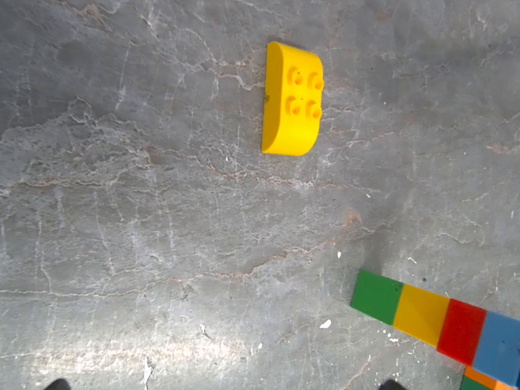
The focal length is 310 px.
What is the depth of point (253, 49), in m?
0.194
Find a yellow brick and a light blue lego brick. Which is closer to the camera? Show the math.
Yellow brick: at (421, 305), depth: about 21.8 cm
Light blue lego brick: at (505, 333), depth: about 17.0 cm
Comparison: 17.0 < 21.8
Answer: light blue lego brick
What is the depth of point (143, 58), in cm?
16.4
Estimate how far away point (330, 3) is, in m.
0.219
